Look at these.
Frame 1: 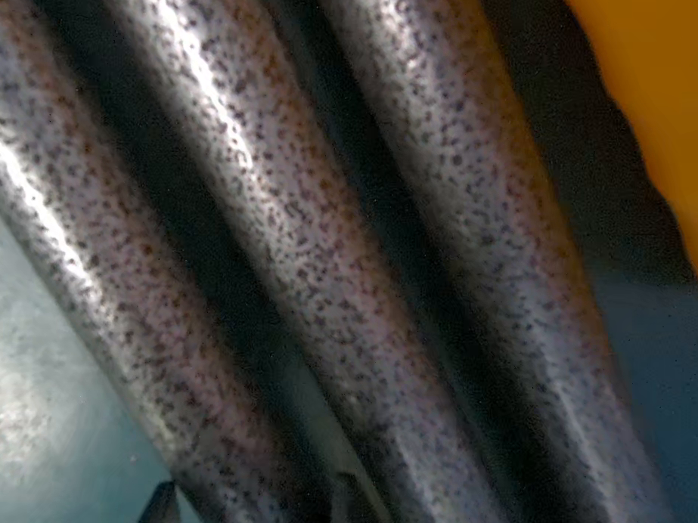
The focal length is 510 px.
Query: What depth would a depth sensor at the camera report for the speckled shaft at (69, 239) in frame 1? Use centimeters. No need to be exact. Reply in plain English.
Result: 7 centimeters or so.
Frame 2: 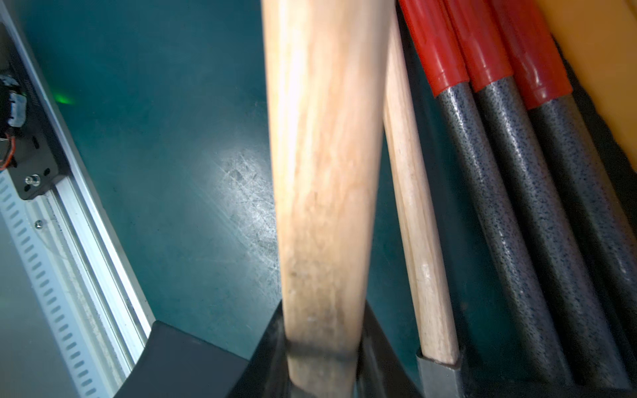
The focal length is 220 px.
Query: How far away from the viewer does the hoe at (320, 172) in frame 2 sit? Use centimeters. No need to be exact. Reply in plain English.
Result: About 6 centimeters from the camera.
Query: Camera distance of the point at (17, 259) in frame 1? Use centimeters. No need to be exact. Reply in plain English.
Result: Approximately 9 centimeters.
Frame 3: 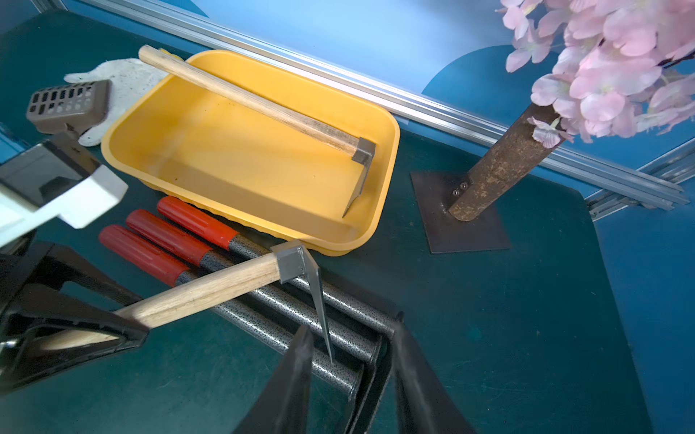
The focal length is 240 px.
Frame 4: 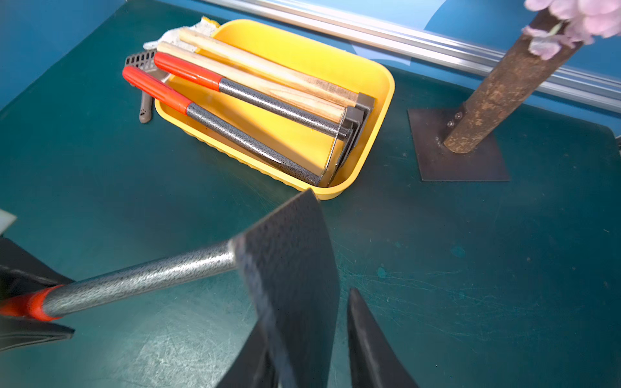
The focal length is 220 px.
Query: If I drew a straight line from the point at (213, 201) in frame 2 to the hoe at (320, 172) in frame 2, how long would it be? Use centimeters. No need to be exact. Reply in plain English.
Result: Approximately 21 centimeters.
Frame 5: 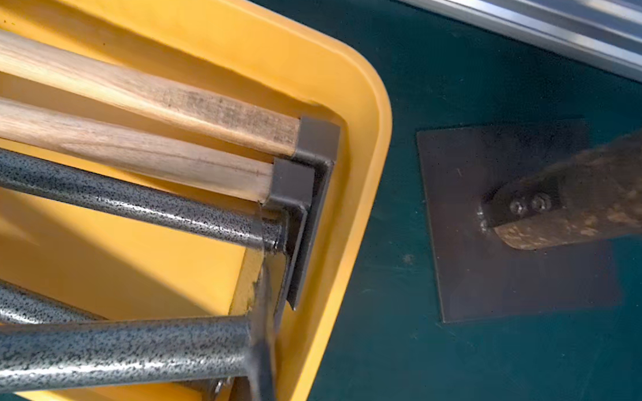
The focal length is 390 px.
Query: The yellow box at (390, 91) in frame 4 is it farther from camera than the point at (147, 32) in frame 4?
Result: No.
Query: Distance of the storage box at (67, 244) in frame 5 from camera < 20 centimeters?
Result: No.
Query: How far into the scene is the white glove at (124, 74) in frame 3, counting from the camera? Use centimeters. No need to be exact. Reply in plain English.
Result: It's 42 centimeters away.
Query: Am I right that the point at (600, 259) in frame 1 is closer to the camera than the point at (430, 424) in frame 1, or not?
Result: No.
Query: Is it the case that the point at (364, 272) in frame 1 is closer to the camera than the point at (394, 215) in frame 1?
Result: Yes.
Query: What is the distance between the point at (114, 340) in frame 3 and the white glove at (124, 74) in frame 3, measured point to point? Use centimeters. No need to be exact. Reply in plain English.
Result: About 45 centimeters.
